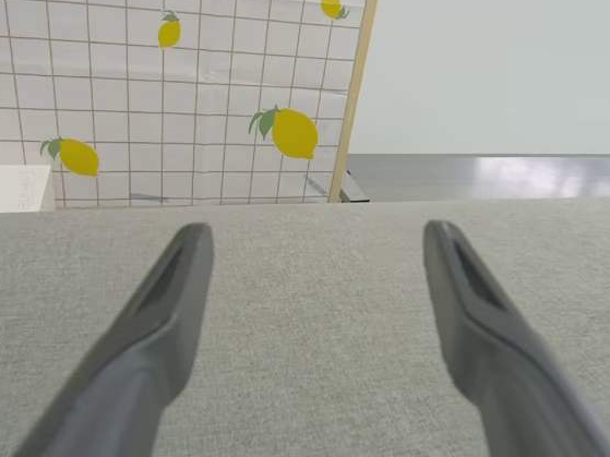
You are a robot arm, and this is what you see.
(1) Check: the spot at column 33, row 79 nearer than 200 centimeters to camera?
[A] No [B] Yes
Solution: B
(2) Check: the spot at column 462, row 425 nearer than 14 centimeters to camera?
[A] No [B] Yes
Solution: A
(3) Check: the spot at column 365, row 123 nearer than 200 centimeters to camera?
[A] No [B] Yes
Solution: B
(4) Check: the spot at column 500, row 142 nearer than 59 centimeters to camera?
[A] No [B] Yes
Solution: A
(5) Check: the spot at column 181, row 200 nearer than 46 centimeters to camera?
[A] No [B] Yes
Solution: A
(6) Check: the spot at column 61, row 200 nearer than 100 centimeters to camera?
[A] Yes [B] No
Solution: A
